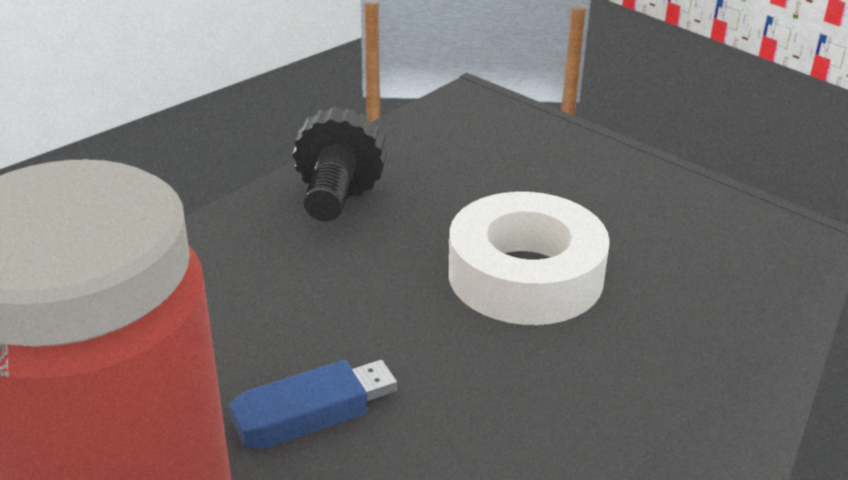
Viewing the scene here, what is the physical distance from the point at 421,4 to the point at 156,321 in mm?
1752

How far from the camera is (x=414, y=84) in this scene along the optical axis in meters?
2.02

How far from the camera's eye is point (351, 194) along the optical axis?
0.45m

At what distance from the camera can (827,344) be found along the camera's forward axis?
17.95 inches

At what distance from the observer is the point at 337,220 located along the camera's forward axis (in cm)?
43.3

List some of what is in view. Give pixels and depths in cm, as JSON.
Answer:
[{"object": "bolt", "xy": [337, 159], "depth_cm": 42.1}]

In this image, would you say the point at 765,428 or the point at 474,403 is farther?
the point at 765,428

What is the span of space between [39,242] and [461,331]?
7.17 inches

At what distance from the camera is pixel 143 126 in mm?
3201

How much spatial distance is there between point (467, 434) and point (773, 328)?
0.12m

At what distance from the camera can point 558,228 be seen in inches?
15.89

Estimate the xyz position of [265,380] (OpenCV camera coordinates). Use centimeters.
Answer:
(-5.4, 4.8, 35.4)

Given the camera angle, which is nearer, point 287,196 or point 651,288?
point 651,288

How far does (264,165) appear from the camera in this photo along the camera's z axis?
302.3 cm

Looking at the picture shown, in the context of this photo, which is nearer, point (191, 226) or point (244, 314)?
point (244, 314)

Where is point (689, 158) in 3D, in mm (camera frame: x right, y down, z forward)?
(782, -240, 3084)

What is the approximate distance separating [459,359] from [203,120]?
298.3cm

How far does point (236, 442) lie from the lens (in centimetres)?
33.1
